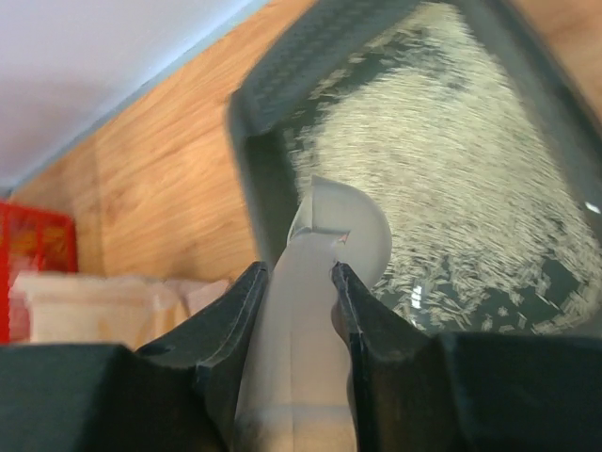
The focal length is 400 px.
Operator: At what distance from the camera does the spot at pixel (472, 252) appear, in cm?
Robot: Somewhere near 32.8 cm.
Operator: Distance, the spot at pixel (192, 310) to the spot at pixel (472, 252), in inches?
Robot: About 12.2 in apart.
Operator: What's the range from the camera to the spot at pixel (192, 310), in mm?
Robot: 469 mm, roughly.
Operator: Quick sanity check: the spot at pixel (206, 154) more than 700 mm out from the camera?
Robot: no
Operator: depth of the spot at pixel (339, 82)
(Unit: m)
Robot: Approximately 0.416 m.
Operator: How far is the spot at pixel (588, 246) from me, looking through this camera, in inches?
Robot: The spot at pixel (588, 246) sits about 11.2 in away.
